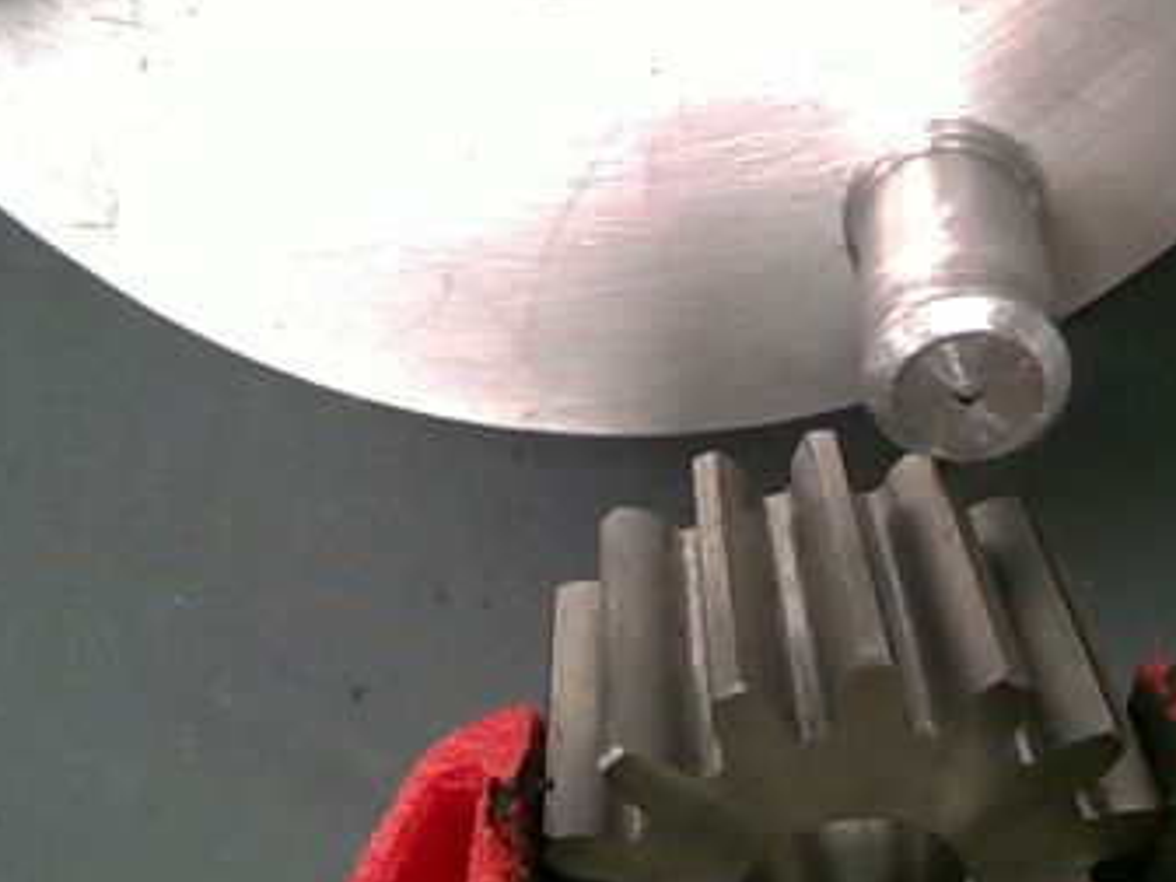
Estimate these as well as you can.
<question>Compute the depth of the round silver plate at pixel (642, 232) in camera coordinates. I need it in cm. Answer in a sentence.</question>
<answer>The z-distance from the camera to the round silver plate at pixel (642, 232) is 11.6 centimetres.</answer>
<question>Estimate the camera's range to the smaller gear at pixel (841, 810). I need it in cm. Answer in a sentence.</question>
<answer>Relative to the camera, the smaller gear at pixel (841, 810) sits at a depth of 8.4 centimetres.</answer>
<question>How wide is the bare steel pin at pixel (964, 292), so I know how far to open the claw in cm? Answer in a sentence.</question>
<answer>Edge to edge, the bare steel pin at pixel (964, 292) spans 1.4 centimetres.</answer>
<question>camera to the bare steel pin at pixel (964, 292) distance pls
I need it in cm. Answer in a sentence.</question>
<answer>In camera coordinates, the bare steel pin at pixel (964, 292) has a depth of 9.3 centimetres.</answer>
